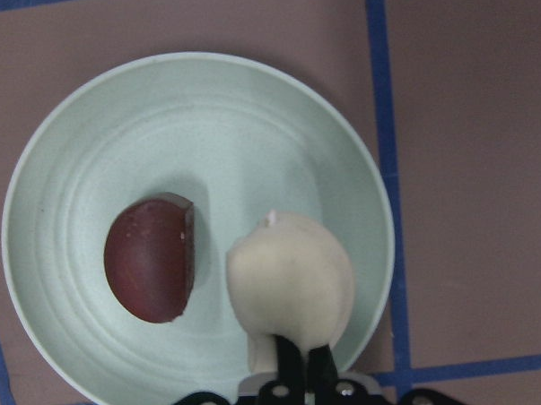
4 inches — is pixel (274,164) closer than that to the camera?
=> No
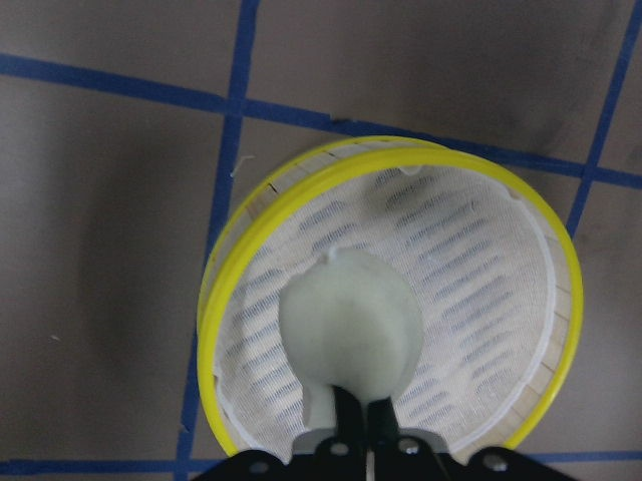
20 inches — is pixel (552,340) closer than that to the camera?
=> Yes
